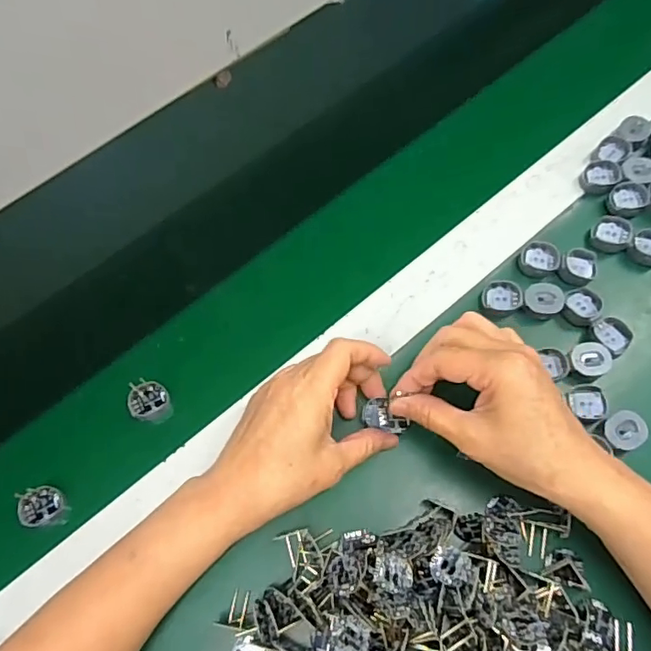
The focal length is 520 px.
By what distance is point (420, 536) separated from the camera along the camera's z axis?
330 millimetres

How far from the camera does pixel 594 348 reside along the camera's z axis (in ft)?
1.243

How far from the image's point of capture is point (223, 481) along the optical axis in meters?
0.310

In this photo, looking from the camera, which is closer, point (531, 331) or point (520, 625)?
point (520, 625)

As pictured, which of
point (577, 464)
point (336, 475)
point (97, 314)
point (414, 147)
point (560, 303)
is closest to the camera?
point (577, 464)

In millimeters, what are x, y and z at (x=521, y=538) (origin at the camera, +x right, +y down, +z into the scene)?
(130, 141, 343)

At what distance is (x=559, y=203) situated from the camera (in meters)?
0.443

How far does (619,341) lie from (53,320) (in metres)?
0.718

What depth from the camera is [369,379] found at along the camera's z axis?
373 mm

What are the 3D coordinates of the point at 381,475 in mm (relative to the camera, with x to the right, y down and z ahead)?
(41, 108, 373)

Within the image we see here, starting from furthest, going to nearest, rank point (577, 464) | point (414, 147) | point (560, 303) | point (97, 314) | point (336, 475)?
point (97, 314) → point (414, 147) → point (560, 303) → point (336, 475) → point (577, 464)

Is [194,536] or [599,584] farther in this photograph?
[599,584]

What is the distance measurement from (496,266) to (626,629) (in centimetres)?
26.1

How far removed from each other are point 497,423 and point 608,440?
112mm

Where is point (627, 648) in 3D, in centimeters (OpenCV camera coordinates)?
(18.5, 19.8, 31.5)

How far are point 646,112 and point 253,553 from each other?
1.592 ft

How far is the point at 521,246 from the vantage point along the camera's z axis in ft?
1.398

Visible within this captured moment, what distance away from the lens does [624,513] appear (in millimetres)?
282

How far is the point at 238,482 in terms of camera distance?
30.5cm

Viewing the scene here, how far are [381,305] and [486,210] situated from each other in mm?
124

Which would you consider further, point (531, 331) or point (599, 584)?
point (531, 331)

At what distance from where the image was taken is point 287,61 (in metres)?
0.927

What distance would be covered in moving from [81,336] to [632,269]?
0.727 meters
